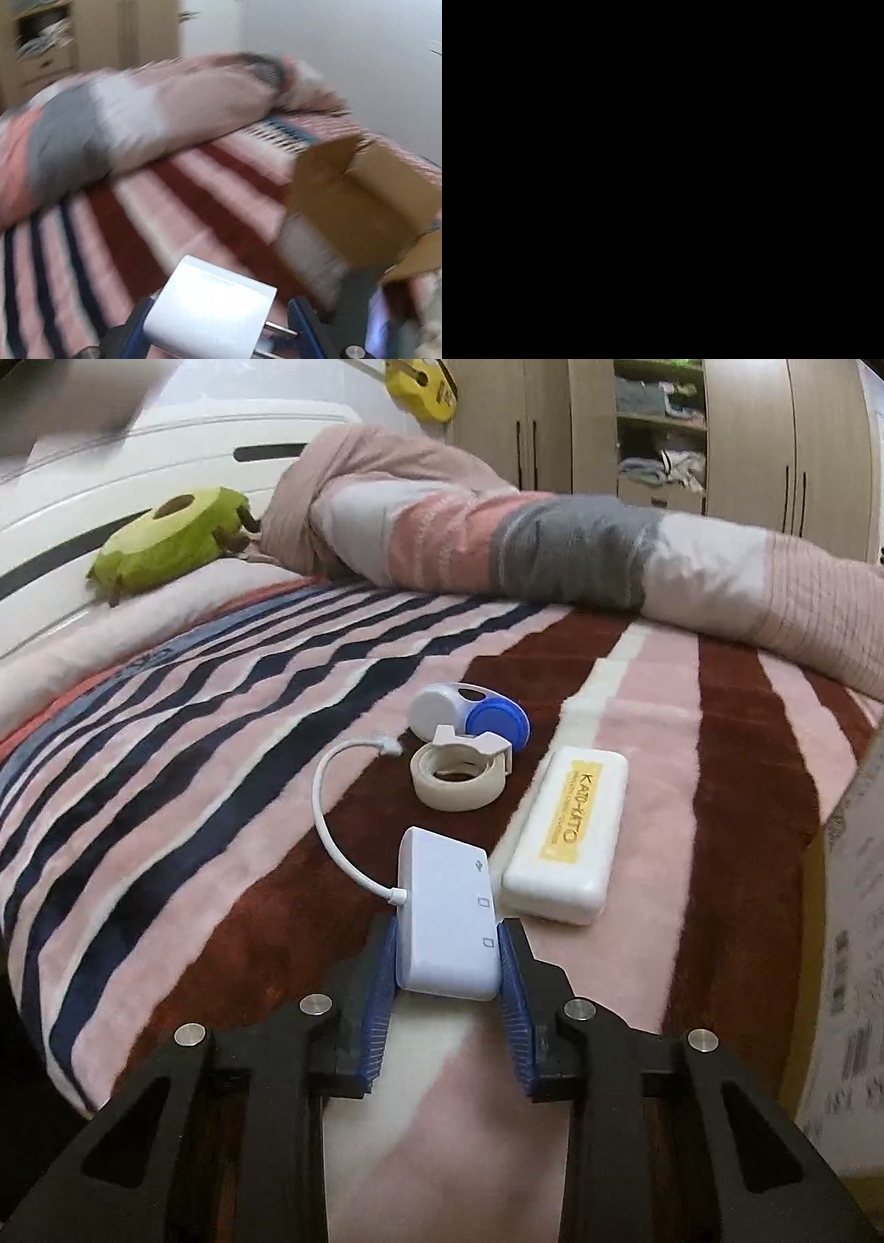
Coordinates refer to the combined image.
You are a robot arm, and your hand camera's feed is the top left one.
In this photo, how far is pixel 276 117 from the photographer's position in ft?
2.93

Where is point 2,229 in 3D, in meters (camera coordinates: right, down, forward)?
(-0.469, 0.078, 0.420)

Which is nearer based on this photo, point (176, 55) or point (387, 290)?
point (387, 290)

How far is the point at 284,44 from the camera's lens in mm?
2416

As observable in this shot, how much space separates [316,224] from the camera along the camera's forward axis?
10.95 inches

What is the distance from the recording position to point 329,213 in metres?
0.25

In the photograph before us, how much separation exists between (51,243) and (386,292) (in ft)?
1.89

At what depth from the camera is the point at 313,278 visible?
0.31 metres

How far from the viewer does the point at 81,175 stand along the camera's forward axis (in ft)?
1.65

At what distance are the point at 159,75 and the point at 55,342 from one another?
2.811ft

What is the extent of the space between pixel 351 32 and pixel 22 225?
7.850 ft

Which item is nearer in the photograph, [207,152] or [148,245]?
[148,245]

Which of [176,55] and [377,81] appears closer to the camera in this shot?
[377,81]

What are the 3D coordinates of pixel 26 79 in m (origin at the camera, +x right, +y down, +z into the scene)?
(-1.390, -0.815, 1.469)

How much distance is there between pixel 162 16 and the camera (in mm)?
1842

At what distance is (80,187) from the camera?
533 millimetres

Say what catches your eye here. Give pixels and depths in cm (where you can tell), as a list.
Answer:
- white plug charger (208, 324): 9.2 cm
- open cardboard box (366, 206)

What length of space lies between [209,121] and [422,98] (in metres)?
1.72
